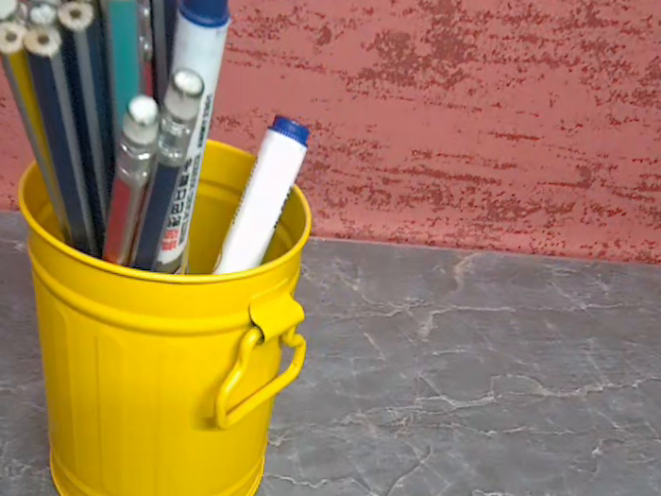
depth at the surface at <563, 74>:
46.5 centimetres
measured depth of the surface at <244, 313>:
18.6 centimetres
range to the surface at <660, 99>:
48.7 centimetres
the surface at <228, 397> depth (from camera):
19.0 centimetres
